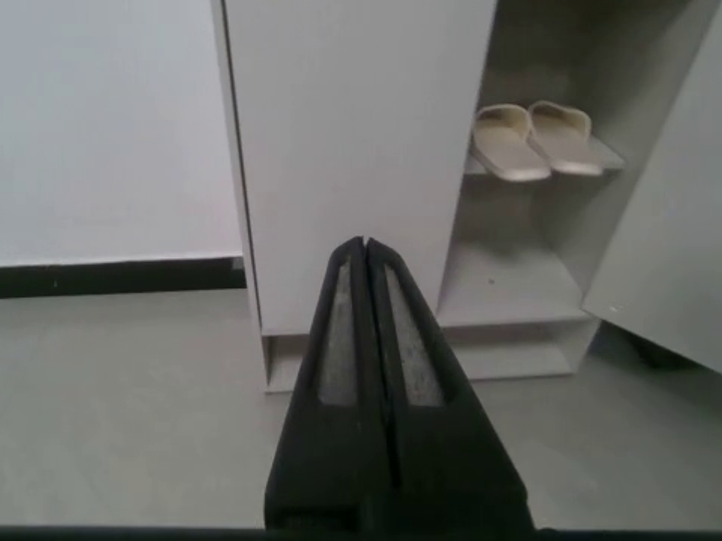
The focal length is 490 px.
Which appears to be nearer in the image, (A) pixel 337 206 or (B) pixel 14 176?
(A) pixel 337 206

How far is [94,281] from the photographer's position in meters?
0.81

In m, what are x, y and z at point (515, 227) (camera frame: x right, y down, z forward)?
(0.247, -0.069, 0.823)

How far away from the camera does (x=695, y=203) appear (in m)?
0.55

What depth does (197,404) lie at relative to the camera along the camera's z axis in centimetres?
69.1

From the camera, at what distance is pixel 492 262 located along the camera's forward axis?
0.76 m

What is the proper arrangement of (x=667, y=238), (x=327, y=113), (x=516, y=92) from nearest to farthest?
(x=327, y=113) → (x=667, y=238) → (x=516, y=92)

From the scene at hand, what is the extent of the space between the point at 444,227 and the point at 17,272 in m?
0.70

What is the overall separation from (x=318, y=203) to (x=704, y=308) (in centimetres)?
45.8

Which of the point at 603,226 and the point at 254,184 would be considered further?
the point at 603,226

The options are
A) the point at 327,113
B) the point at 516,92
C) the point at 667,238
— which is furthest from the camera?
the point at 516,92

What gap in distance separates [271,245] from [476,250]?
0.37 metres

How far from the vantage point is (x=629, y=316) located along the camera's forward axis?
648mm

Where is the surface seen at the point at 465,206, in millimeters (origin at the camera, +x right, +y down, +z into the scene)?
(169, -105, 829)

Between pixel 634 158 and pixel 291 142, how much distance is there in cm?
39.3

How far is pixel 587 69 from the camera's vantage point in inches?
26.73

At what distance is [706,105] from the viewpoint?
501 mm

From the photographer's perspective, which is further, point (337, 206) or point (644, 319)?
point (644, 319)

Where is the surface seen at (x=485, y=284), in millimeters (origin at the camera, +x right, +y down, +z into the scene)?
(174, 20, 719)

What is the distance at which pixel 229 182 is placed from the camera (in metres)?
0.75

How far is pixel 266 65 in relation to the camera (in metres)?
0.41

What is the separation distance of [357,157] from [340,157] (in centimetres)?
1.6

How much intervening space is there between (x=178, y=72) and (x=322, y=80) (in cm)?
31.1
